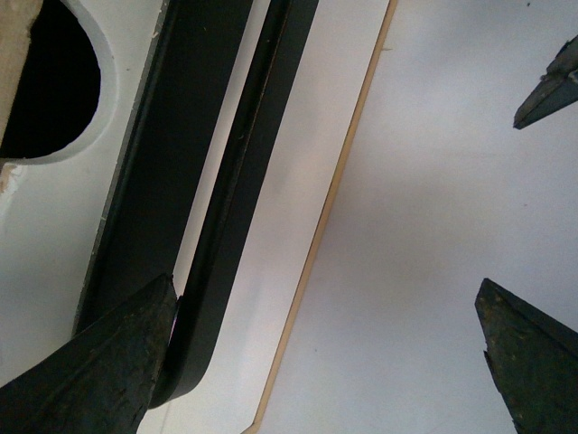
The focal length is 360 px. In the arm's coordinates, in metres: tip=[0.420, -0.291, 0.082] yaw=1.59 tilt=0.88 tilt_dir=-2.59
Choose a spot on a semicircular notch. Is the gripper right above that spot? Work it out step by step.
Semicircular notch: at (50, 86)
Where the gripper would land: (423, 299)
Error right in the image ≈ -0.038 m
Error up in the image ≈ 0.046 m
Image right, in the arm's axes = (cos(yaw), sin(yaw)) = (cos(1.59), sin(1.59)) = (-0.019, 1.000)
Image up, in the arm's axes = (-sin(yaw), cos(yaw)) = (-1.000, -0.019)
Move = error right * image right + error up * image up = -0.038 * (-0.019, 1.000) + 0.046 * (-1.000, -0.019) = (-0.045, -0.039) m
Goal = tip + move = (0.420, -0.291) + (-0.045, -0.039) = (0.375, -0.330) m
Distance to move = sqrt((-0.045)^2 + (-0.039)^2) = 0.060 m
Lined up (within 0.02 m)? 0.060 >= 0.02, so no
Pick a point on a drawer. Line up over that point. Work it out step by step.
Drawer: at (50, 245)
Where the gripper would land: (423, 299)
Error right in the image ≈ -0.047 m
Error up in the image ≈ 0.011 m
Image right, in the arm's axes = (cos(yaw), sin(yaw)) = (cos(1.59), sin(1.59)) = (-0.019, 1.000)
Image up, in the arm's axes = (-sin(yaw), cos(yaw)) = (-1.000, -0.019)
Move = error right * image right + error up * image up = -0.047 * (-0.019, 1.000) + 0.011 * (-1.000, -0.019) = (-0.010, -0.047) m
Goal = tip + move = (0.420, -0.291) + (-0.010, -0.047) = (0.410, -0.338) m
Distance to move = sqrt((-0.010)^2 + (-0.047)^2) = 0.048 m
Lined up to begin with (within 0.02 m)? 0.048 >= 0.02, so no
